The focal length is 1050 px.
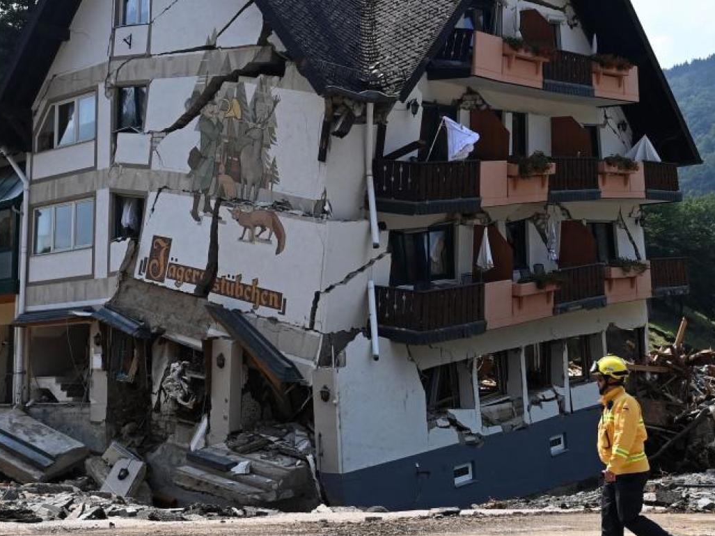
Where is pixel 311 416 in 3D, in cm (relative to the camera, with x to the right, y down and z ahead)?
(-85, 276, 1953)

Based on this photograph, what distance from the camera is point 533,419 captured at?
76.6 ft

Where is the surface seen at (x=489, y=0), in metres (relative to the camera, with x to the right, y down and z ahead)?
(2.84, -5.79, 22.87)

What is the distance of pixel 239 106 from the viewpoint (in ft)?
68.0

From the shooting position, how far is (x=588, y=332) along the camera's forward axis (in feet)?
83.6

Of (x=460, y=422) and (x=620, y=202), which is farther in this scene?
(x=620, y=202)

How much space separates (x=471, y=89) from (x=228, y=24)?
5.20 meters

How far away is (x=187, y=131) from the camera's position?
21722mm

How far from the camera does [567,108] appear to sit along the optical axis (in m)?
25.1

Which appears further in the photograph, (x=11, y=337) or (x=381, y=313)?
(x=11, y=337)

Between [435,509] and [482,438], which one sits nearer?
[435,509]

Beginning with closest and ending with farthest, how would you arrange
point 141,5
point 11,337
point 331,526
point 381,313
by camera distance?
point 331,526
point 381,313
point 141,5
point 11,337

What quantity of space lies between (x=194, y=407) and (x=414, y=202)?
250 inches

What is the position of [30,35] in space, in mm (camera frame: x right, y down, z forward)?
(-7537, -5377, 24126)

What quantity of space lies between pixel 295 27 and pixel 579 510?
392 inches

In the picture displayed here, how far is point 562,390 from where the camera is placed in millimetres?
24581

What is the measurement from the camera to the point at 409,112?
66.7 ft

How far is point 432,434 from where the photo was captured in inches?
802

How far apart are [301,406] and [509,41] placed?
8.35 meters

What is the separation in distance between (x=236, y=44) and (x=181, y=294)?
17.0 ft

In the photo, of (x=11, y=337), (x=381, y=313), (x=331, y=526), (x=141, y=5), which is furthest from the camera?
(x=11, y=337)

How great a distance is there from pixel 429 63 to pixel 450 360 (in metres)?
5.79

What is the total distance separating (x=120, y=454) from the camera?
2212 centimetres
